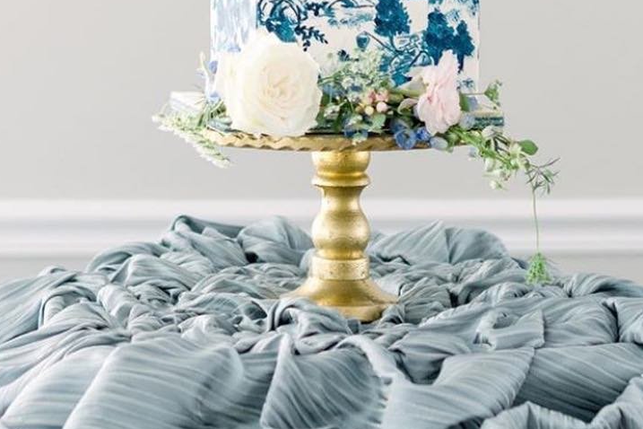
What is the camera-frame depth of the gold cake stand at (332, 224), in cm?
172.5
